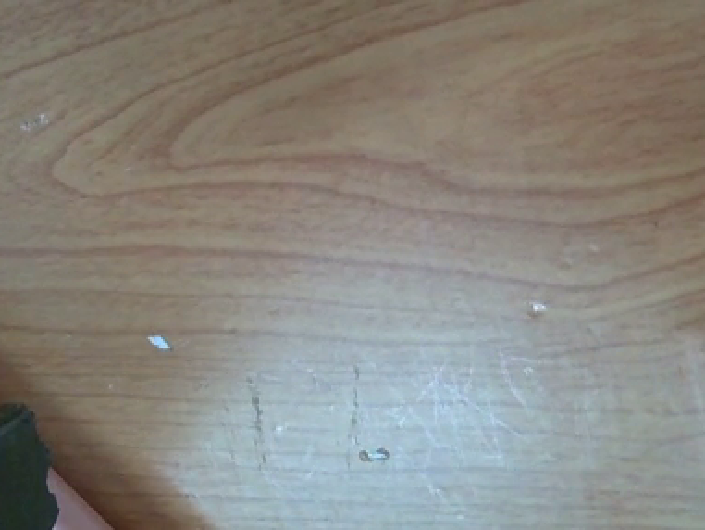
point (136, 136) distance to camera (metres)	0.131
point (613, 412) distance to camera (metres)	0.124
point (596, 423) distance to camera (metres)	0.125
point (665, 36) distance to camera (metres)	0.098
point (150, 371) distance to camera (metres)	0.151
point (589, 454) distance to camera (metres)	0.128
